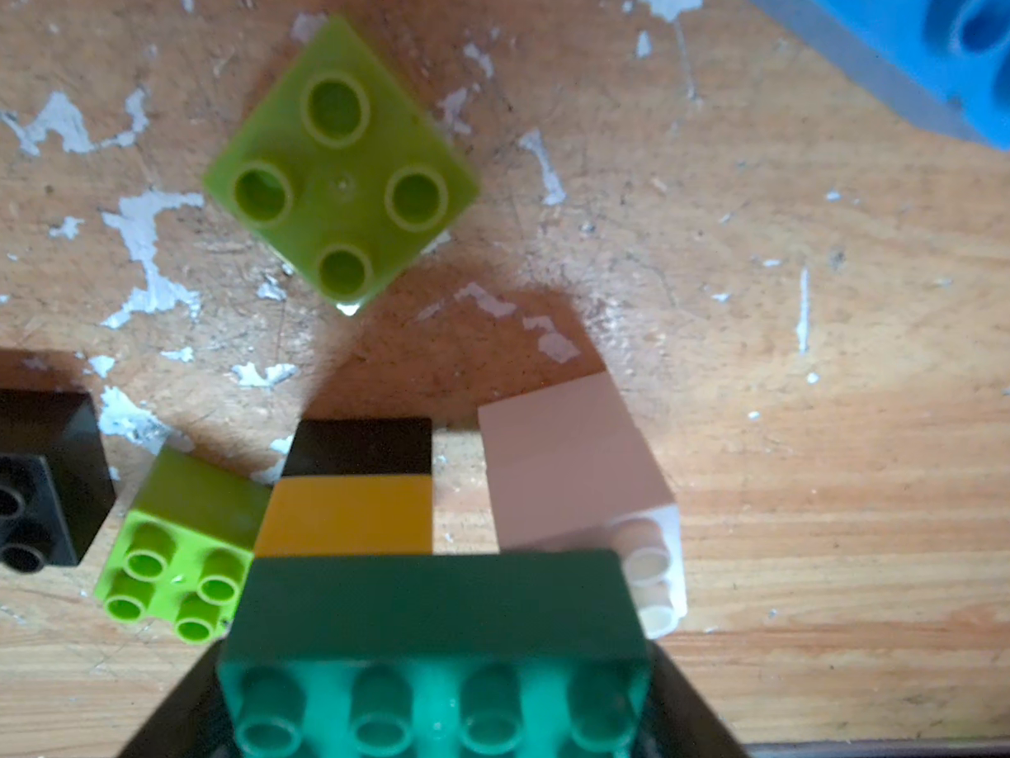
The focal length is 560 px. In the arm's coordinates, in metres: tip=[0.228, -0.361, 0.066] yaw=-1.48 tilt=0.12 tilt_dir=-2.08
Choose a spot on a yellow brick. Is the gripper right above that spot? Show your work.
Yellow brick: at (329, 514)
Going straight down, the gripper lands at: (430, 667)
Offset right in the picture: about -0.017 m
Offset up in the picture: about 0.014 m
Picture right, in the arm's axes = (cos(yaw), sin(yaw)) = (cos(-1.48), sin(-1.48)) = (0.091, -0.996)
Picture up, in the arm's axes = (-sin(yaw), cos(yaw)) = (0.996, 0.091)
Move = offset right * picture right + offset up * picture up = -0.017 * (0.091, -0.996) + 0.014 * (0.996, 0.091) = (0.012, 0.018) m
Goal = tip + move = (0.228, -0.361) + (0.012, 0.018) = (0.240, -0.343) m
Length of the move = sqrt(0.012^2 + 0.018^2) = 0.022 m
Lined up (within 0.02 m)? 0.022 >= 0.02, so no
